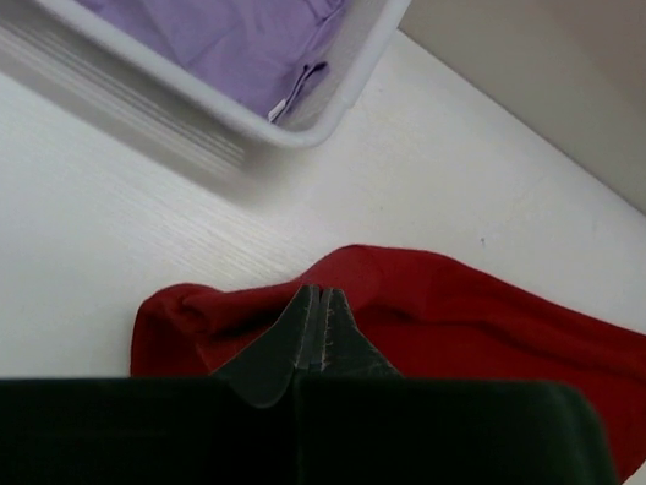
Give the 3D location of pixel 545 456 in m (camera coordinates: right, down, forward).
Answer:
(0.014, 0.014, 0.030)

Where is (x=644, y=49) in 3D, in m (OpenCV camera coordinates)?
(0.301, -0.180, 0.435)

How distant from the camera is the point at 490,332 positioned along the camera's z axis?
0.486 m

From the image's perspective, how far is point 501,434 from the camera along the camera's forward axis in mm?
31

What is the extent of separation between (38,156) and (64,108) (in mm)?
46

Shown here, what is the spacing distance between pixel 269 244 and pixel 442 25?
0.300 metres

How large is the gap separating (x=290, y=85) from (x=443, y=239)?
0.219 m

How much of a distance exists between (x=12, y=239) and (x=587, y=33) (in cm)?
53.2

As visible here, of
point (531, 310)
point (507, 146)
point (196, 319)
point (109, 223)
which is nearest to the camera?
point (196, 319)

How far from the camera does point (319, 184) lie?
0.465 m

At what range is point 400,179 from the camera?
1.632ft

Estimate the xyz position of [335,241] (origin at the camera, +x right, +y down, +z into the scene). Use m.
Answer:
(0.013, -0.001, 0.459)

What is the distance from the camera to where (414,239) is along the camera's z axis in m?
0.489

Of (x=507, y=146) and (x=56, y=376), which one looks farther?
(x=507, y=146)

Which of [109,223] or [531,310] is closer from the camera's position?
[109,223]

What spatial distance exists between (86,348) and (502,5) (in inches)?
18.97

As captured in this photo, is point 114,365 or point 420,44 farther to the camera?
point 420,44

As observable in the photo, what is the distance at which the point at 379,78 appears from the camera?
0.512 metres

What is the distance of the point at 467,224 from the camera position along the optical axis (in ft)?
1.690

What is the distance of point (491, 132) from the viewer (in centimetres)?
55.2

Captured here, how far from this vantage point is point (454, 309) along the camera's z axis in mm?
473

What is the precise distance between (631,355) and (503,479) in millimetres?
636

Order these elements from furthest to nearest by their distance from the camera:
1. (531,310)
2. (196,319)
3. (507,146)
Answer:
(507,146)
(531,310)
(196,319)
